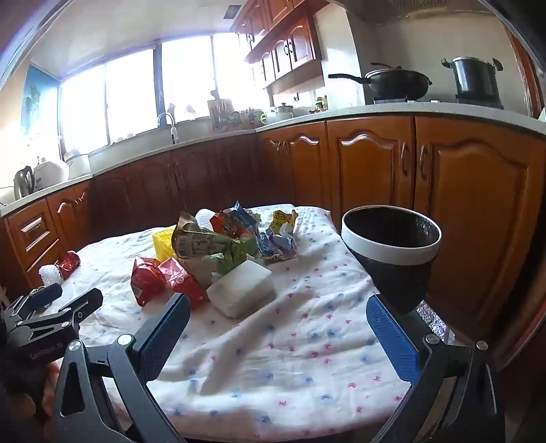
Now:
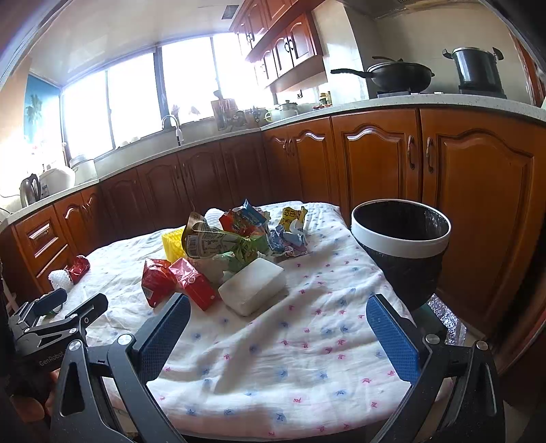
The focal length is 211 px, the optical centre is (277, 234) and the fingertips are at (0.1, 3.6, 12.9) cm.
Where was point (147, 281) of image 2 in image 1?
[136, 280]
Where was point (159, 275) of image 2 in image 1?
[149, 274]
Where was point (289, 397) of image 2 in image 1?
[274, 400]
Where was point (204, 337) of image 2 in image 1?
[191, 338]
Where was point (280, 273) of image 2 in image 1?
[269, 276]
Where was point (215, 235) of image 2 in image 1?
[204, 236]
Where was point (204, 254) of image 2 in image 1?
[193, 255]
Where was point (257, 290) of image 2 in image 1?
[245, 293]
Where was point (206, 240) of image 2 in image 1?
[196, 240]
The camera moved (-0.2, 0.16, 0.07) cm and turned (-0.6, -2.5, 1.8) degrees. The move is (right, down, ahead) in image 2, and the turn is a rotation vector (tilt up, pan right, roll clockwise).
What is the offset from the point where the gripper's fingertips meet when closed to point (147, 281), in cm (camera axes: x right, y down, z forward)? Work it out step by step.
Same point in image 1: (136, 280)
Lens distortion: too large to triangulate
Estimated depth ≈ 28.1 cm
Right of the camera ≈ -20.6 cm
Down from the camera ≈ 7.5 cm
Offset = (right, down, depth) - fingertips = (-20.6, 7.5, 28.1) - (0.1, 3.6, 12.9) = (-20.7, 3.9, 15.2) cm
Between the fingers? no
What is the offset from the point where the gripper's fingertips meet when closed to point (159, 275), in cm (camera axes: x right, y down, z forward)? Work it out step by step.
Same point in image 1: (149, 274)
Lens distortion: too large to triangulate
Estimated depth ≈ 28.0 cm
Right of the camera ≈ -17.8 cm
Down from the camera ≈ 6.3 cm
Offset = (right, down, depth) - fingertips = (-17.8, 6.3, 28.0) - (0.1, 3.6, 12.9) = (-17.9, 2.7, 15.1) cm
Between the fingers? no
